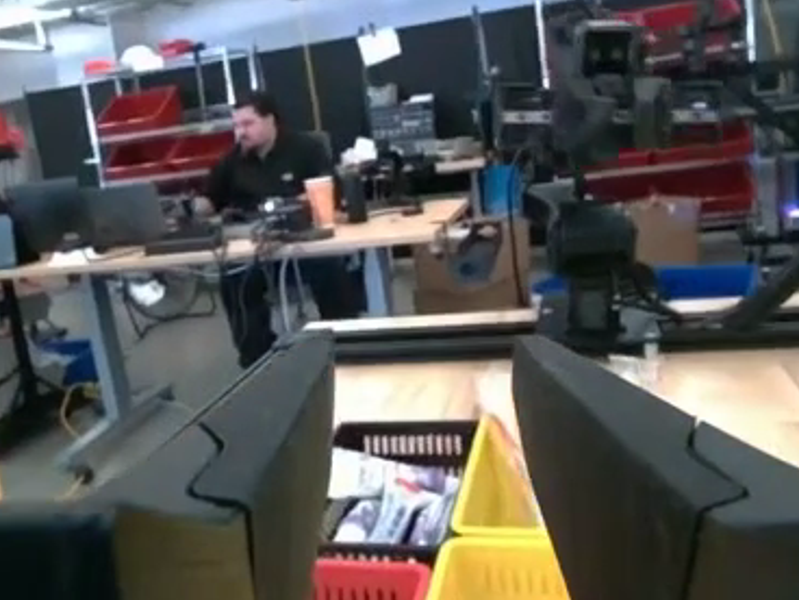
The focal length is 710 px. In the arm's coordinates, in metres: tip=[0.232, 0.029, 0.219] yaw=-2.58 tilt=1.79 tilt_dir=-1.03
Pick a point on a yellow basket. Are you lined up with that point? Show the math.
Yellow basket: at (496, 594)
Where the gripper would land if lowered straight down: below the picture
Gap right in the picture ≈ 0.039 m
Gap up in the picture ≈ 0.227 m
Picture right, in the arm's axes = (cos(yaw), sin(yaw)) = (cos(-2.58), sin(-2.58)) = (-0.846, -0.533)
Picture up, in the arm's axes = (-sin(yaw), cos(yaw)) = (0.533, -0.846)
Move = gap right · picture right + gap up · picture up = 0.039 · (-0.846, -0.533) + 0.227 · (0.533, -0.846) = (0.088, -0.213) m
New position = tip + move = (0.232, 0.029) + (0.088, -0.213) = (0.320, -0.184) m
Length of the move = √(0.088² + (-0.213)²) = 0.230 m
Lined up (within 0.02 m)? 0.230 ≥ 0.02, so no
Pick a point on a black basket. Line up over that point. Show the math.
Black basket: at (424, 442)
Where the gripper would land if lowered straight down: below the picture
Gap right in the picture ≈ 0.018 m
Gap up in the picture ≈ 0.391 m
Picture right, in the arm's axes = (cos(yaw), sin(yaw)) = (cos(-2.58), sin(-2.58)) = (-0.846, -0.533)
Picture up, in the arm's axes = (-sin(yaw), cos(yaw)) = (0.533, -0.846)
Move = gap right · picture right + gap up · picture up = 0.018 · (-0.846, -0.533) + 0.391 · (0.533, -0.846) = (0.193, -0.340) m
New position = tip + move = (0.232, 0.029) + (0.193, -0.340) = (0.425, -0.311) m
Length of the move = √(0.193² + (-0.340)²) = 0.391 m
Lined up before the move (within 0.02 m)? 0.391 ≥ 0.02, so no
